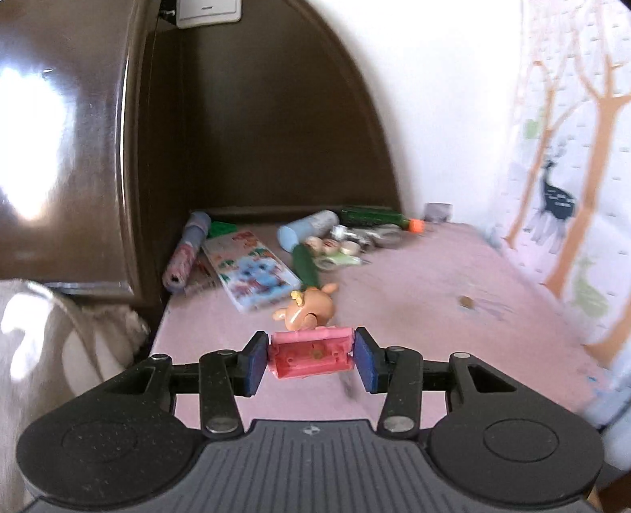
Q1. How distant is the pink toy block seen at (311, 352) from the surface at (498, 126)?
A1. Roughly 52.0 centimeters

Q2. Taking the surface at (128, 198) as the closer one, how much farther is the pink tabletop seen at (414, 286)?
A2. Roughly 10.6 centimeters

